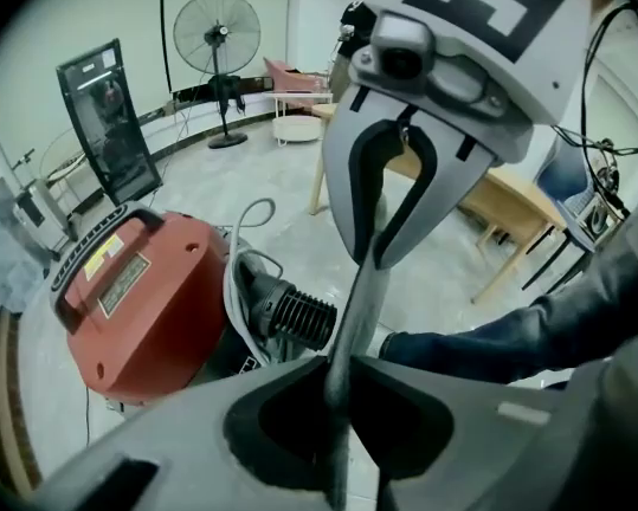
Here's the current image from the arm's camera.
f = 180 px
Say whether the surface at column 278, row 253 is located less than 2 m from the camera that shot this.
yes
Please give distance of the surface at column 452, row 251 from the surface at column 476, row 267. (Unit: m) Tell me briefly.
About 0.157 m, straight-line.
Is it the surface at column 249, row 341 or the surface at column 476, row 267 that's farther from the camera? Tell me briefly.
That would be the surface at column 476, row 267.
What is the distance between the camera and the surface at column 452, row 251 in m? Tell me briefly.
Close to 0.788 m.
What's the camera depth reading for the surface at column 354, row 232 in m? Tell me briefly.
It's about 0.118 m away.
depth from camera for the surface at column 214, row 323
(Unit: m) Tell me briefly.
0.137 m, roughly.
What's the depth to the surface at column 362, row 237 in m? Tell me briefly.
Close to 0.119 m.
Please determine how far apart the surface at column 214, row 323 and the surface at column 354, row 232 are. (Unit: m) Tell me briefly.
They're about 0.137 m apart.
